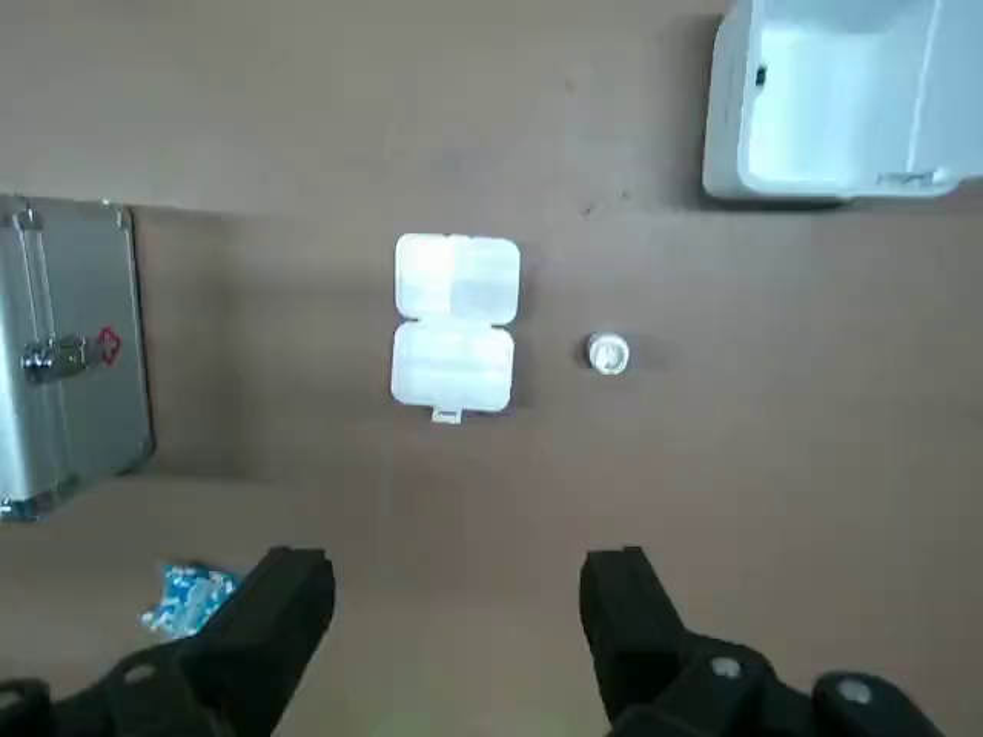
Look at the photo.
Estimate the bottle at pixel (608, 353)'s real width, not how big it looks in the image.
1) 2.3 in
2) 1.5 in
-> 2
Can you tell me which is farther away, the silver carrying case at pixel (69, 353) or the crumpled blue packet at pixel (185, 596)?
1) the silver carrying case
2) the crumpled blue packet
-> 2
